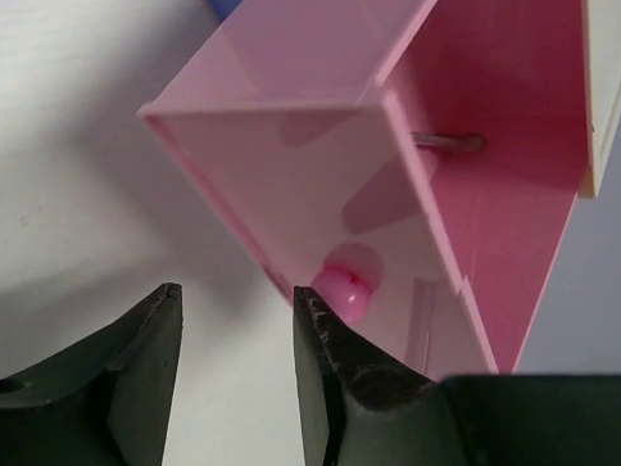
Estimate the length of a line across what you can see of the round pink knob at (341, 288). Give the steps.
Actual size ≈ 1.9 cm
Edge pixels: (321, 270), (366, 311)
Size in the image = √((366 - 321)² + (311 - 270)²) = 61 px
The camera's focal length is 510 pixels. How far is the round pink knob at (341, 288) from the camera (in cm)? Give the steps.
Distance from the camera = focal length × actual size / size in the image = 510 × 1.9 / 61 = 15.9 cm
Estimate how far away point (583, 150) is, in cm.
23.0
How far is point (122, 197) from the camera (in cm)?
22.8
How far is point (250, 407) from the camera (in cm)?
31.8
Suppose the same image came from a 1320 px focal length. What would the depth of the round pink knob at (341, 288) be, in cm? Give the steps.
Distance from the camera = focal length × actual size / size in the image = 1320 × 1.9 / 61 = 41.1 cm
